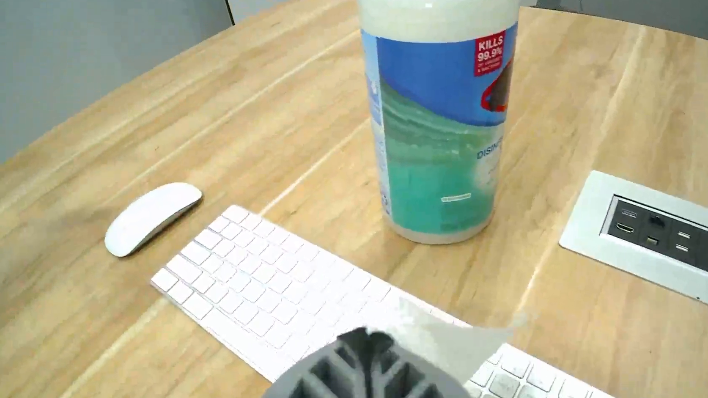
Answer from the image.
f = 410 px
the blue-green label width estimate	94 mm
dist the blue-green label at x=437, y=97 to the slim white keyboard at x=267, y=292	207 mm
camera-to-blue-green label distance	260 mm
